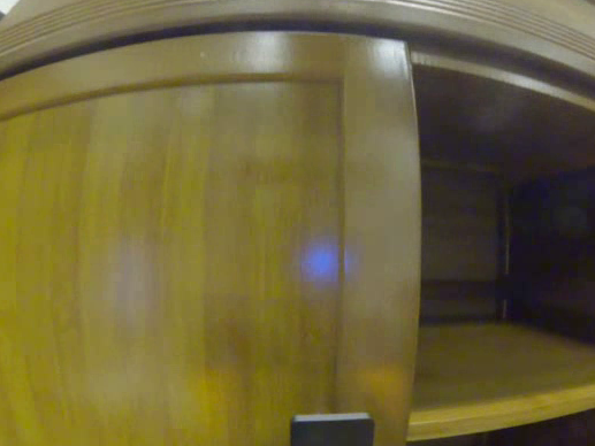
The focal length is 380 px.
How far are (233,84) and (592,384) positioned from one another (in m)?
0.316

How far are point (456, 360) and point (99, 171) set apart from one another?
308 millimetres

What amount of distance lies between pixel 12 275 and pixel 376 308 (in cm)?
17.7

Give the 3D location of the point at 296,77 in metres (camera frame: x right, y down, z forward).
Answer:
(-0.001, -0.079, 0.162)

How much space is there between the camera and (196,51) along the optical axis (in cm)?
16.3

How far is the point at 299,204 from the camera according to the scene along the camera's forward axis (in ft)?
0.502

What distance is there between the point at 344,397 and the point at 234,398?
4.8 centimetres

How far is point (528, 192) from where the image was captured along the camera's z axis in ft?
1.594

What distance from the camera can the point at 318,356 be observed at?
143mm

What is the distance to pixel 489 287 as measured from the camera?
53.9cm

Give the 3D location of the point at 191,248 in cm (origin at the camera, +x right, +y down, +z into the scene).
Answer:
(-4.4, 1.1, 14.7)

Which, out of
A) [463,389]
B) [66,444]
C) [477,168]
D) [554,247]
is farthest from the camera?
[477,168]

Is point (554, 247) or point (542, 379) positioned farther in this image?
point (554, 247)

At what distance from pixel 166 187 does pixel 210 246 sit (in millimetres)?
35

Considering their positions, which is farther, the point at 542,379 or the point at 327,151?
the point at 542,379

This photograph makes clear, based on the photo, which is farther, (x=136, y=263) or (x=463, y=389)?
(x=463, y=389)

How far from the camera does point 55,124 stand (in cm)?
15.5

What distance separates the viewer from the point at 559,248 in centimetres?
39.9

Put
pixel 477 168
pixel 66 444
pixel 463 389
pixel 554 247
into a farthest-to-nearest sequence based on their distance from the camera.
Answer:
pixel 477 168, pixel 554 247, pixel 463 389, pixel 66 444

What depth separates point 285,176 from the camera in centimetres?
15.5

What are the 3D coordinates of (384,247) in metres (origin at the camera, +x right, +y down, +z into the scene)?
(0.036, 0.011, 0.149)

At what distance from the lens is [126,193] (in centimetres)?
15.0

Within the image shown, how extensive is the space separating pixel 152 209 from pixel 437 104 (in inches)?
9.08
